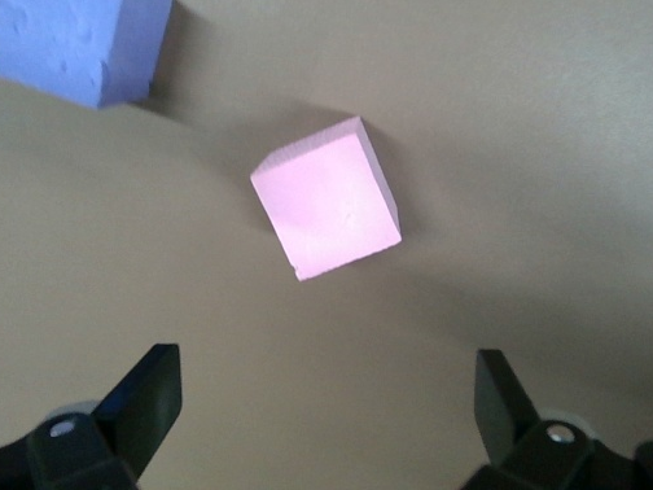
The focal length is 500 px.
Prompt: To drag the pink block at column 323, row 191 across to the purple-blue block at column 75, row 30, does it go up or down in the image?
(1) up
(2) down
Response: 1

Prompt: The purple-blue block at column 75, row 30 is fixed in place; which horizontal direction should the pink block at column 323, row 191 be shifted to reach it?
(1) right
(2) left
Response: 2

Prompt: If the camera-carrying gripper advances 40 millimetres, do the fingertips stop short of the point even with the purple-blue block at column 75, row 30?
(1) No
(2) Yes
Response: 2

